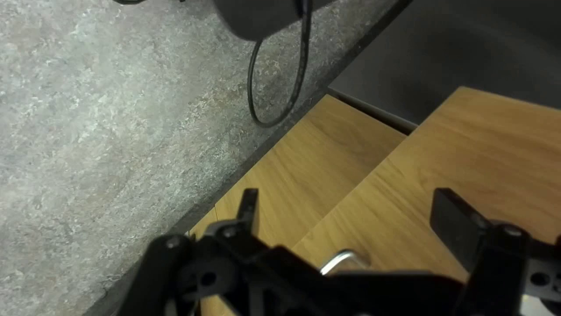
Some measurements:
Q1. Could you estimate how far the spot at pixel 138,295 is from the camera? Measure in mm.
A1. Its depth is about 86 mm.

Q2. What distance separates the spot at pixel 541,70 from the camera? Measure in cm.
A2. About 47.2 cm.

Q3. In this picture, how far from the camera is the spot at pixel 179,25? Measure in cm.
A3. It's roughly 83.5 cm from the lens.

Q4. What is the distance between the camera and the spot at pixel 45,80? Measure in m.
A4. Maybe 0.795 m.

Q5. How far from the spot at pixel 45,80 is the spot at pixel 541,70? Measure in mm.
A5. I'd say 1018 mm.

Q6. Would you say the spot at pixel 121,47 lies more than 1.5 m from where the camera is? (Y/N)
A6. N

